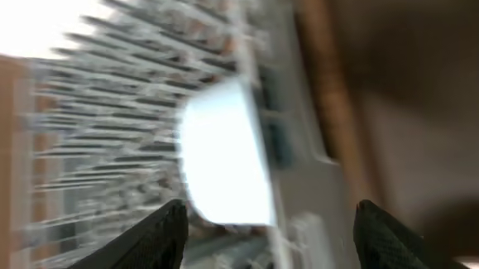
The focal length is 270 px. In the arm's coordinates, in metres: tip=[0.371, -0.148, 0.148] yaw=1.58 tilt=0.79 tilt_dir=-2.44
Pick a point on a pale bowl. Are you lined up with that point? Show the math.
Pale bowl: pixel (223, 157)
Going straight down, the gripper lands at: (364, 180)
Error right in the picture ≈ -0.053 m
Error up in the picture ≈ 0.019 m
Picture right, in the arm's axes = (cos(yaw), sin(yaw)) = (cos(1.58), sin(1.58)) = (-0.009, 1.000)
Picture up, in the arm's axes = (-sin(yaw), cos(yaw)) = (-1.000, -0.009)
Move = error right · picture right + error up · picture up = -0.053 · (-0.009, 1.000) + 0.019 · (-1.000, -0.009) = (-0.019, -0.053) m
Target = tip + move = (0.371, -0.148) + (-0.019, -0.053) = (0.352, -0.201) m
Length of the move = √((-0.019)² + (-0.053)²) = 0.056 m
Lined up (within 0.02 m)? 0.056 ≥ 0.02, so no
